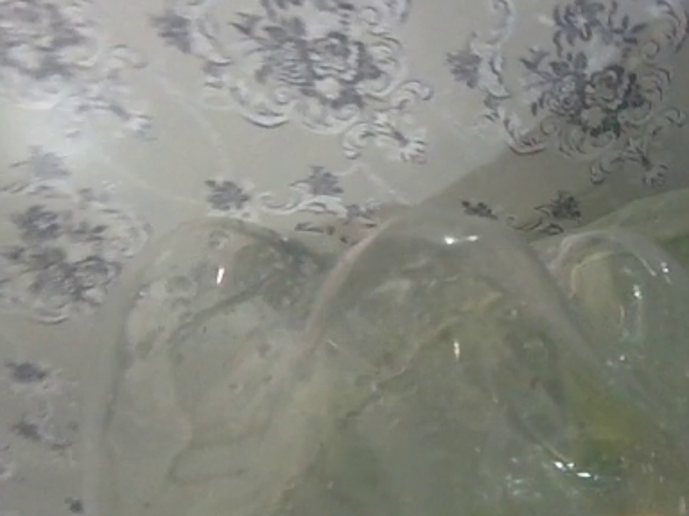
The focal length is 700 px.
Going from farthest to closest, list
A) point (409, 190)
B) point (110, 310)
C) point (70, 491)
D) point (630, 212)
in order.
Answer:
point (70, 491)
point (110, 310)
point (409, 190)
point (630, 212)

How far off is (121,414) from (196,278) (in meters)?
0.071

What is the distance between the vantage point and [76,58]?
0.703ft

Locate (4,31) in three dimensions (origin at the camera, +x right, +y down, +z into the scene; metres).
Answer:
(-0.095, -0.063, 0.210)

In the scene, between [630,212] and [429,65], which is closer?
[630,212]

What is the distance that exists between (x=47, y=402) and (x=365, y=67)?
0.618ft

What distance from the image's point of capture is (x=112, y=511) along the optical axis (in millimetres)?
312

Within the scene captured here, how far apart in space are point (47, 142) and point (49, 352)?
0.090m

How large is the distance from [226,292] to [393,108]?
8.5 centimetres

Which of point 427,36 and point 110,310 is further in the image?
point 110,310

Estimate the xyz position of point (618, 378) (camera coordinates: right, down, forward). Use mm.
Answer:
(76, 33, 186)

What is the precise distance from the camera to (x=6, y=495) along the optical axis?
32.6 centimetres

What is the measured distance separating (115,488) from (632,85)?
0.846 ft

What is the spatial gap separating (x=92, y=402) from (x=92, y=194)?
0.093m

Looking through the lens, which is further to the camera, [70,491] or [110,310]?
[70,491]

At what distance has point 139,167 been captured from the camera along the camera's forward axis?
0.770 ft

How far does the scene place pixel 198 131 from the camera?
0.228m

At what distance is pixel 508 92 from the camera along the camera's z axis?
0.222 m

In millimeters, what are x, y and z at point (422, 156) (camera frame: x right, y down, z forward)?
(26, -33, 234)

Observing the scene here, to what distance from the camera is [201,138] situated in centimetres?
22.9

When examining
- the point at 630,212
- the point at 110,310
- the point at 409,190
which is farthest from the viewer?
the point at 110,310

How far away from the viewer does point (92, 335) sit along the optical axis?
27.4cm

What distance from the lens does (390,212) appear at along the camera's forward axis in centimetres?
24.6
